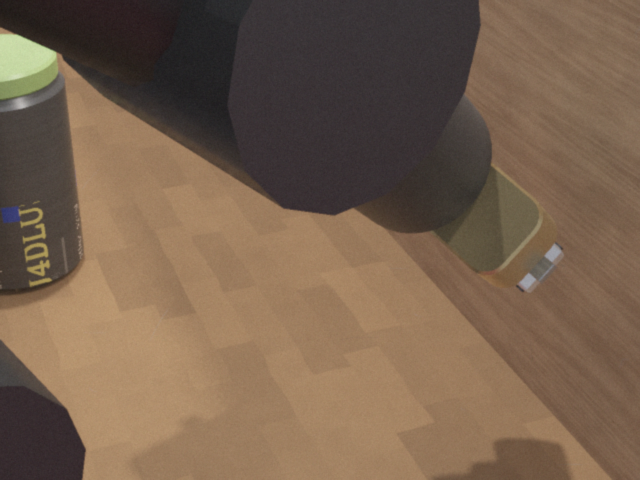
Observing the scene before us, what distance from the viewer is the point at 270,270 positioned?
0.755 meters

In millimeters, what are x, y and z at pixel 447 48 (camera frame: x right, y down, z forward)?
(36, -55, 308)

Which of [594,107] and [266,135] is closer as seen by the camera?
[266,135]

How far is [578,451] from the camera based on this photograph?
0.599 metres

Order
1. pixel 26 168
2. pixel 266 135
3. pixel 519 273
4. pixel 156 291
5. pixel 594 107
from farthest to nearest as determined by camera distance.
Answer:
1. pixel 156 291
2. pixel 26 168
3. pixel 594 107
4. pixel 519 273
5. pixel 266 135

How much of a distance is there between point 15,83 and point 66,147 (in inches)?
2.51

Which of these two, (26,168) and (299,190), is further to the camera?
(26,168)

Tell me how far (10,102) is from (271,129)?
1.397 ft

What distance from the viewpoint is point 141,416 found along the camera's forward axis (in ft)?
2.032

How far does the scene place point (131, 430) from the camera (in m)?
0.609

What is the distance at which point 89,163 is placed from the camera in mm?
893

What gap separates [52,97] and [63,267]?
121mm

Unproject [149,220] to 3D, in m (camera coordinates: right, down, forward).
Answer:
(-0.128, -0.015, 0.813)

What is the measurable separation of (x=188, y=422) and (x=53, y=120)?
8.43 inches

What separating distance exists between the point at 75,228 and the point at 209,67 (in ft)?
1.608

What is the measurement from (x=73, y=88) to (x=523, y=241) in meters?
0.696

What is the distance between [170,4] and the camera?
27.2cm

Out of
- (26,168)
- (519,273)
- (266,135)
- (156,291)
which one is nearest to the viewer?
(266,135)

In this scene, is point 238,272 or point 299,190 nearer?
point 299,190

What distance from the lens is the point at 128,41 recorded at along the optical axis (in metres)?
0.278

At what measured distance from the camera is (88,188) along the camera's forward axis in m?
0.856

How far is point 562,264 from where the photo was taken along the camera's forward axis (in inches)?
23.08

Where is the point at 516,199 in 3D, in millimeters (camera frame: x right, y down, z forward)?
(78, -16, 429)
